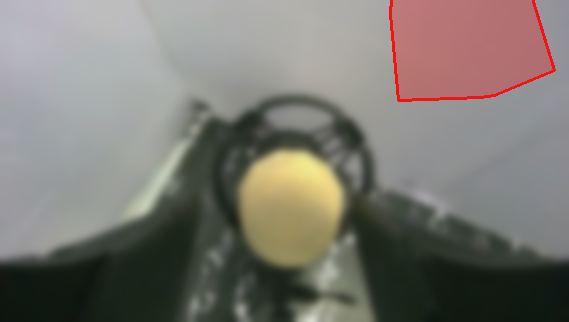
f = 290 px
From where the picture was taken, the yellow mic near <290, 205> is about 11.7 centimetres away.
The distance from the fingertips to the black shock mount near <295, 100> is 6.4 centimetres.
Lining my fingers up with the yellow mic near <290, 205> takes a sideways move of 0.7 centimetres right.
